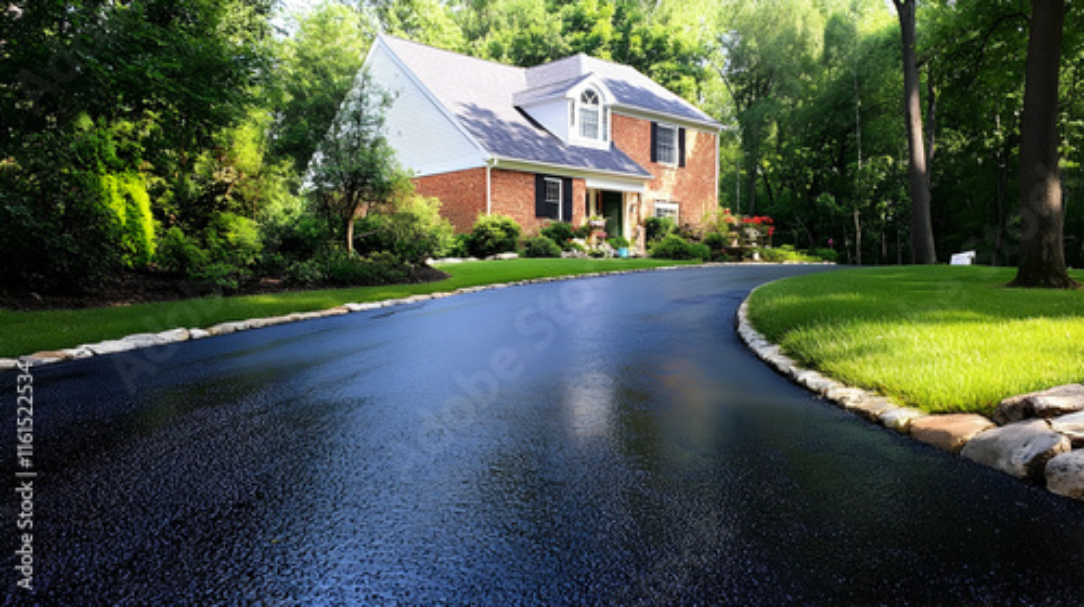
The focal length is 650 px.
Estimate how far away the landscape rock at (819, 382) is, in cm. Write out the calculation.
Edge pixels: (794, 377), (843, 385)
Physical span ≈ 37.2 cm
Span in the image = √((843 − 794)² + (385 − 377)²) = 50 px
Depth = focal length × physical span / span in the image = 650 × 37.2 / 50 = 483.6 cm
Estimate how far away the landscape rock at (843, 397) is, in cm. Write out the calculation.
Edge pixels: (824, 395), (865, 398)
Physical span ≈ 28.2 cm
Span in the image = √((865 − 824)² + (398 − 395)²) = 41 px
Depth = focal length × physical span / span in the image = 650 × 28.2 / 41 = 447.1 cm
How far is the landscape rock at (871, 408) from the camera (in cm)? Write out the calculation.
Edge pixels: (847, 408), (896, 406)
Physical span ≈ 31.2 cm
Span in the image = √((896 − 847)² + (408 − 406)²) = 49 px
Depth = focal length × physical span / span in the image = 650 × 31.2 / 49 = 413.9 cm
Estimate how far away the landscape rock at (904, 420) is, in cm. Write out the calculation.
Edge pixels: (879, 417), (925, 413)
Physical span ≈ 27.5 cm
Span in the image = √((925 − 879)² + (417 − 413)²) = 46 px
Depth = focal length × physical span / span in the image = 650 × 27.5 / 46 = 388.6 cm
